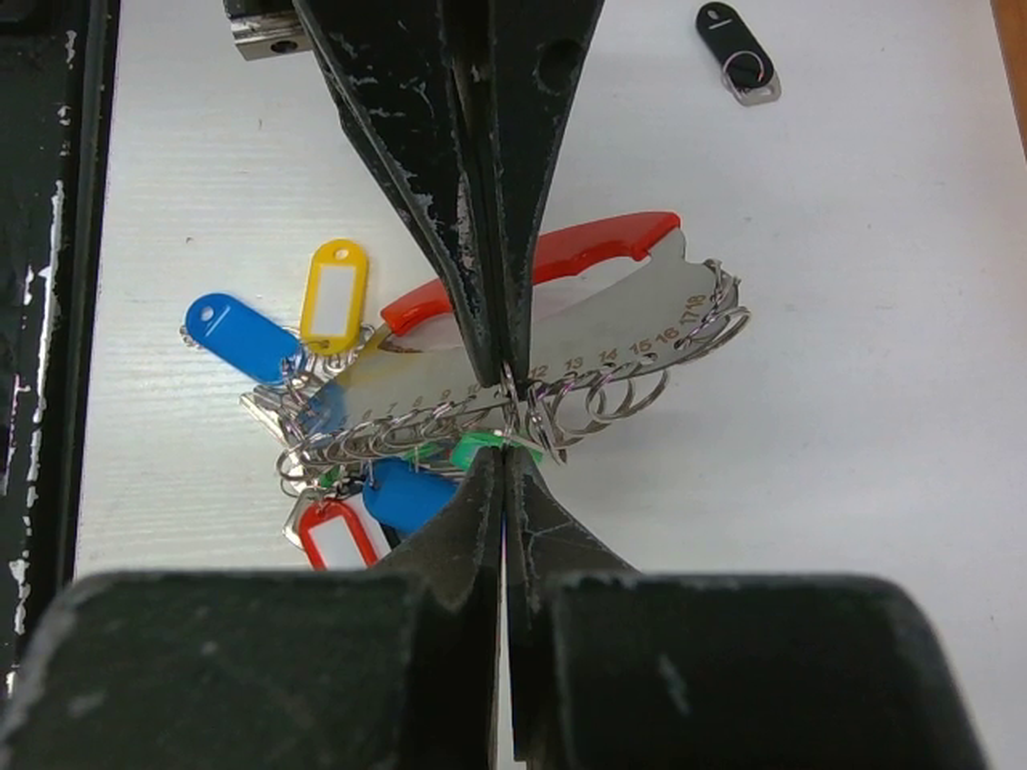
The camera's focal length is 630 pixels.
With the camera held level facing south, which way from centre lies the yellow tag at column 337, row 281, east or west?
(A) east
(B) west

A

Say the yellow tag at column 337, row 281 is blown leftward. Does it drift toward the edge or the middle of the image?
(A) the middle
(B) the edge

B

